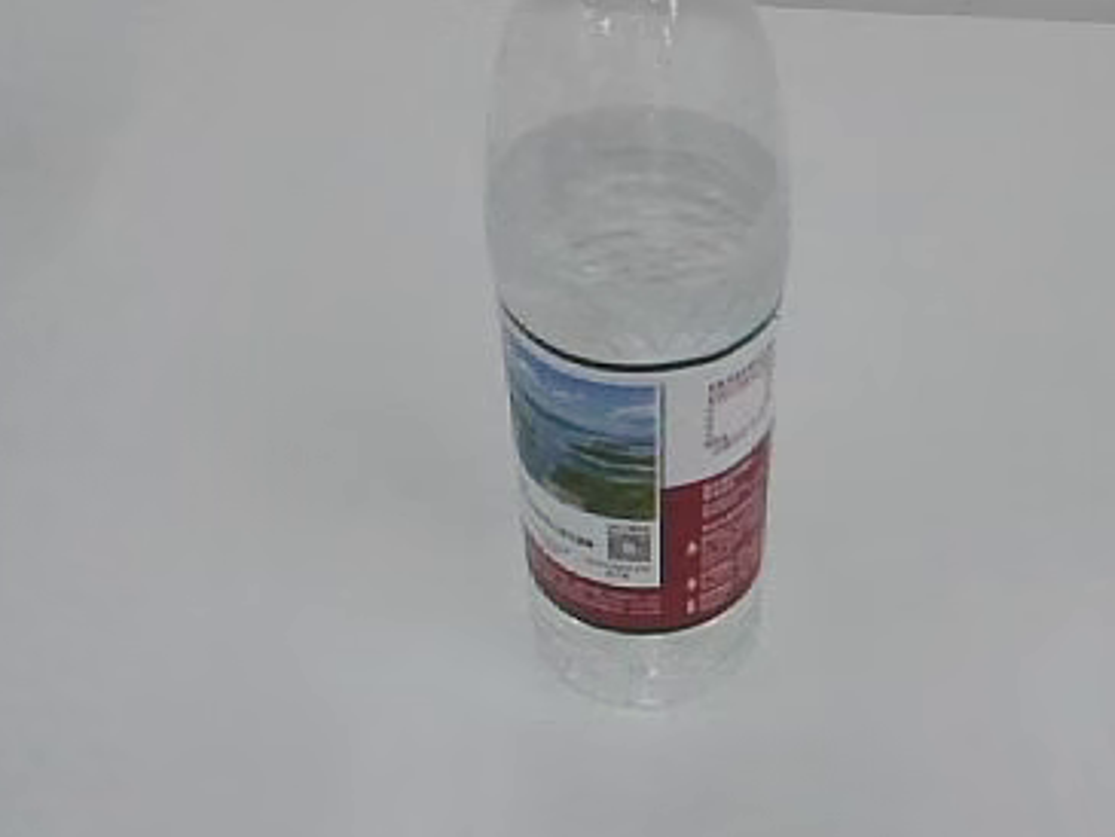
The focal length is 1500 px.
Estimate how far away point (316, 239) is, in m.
0.497
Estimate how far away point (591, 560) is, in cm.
35.4
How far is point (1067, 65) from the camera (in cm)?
59.7
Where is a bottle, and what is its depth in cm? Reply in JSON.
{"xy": [636, 117], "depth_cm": 27.8}
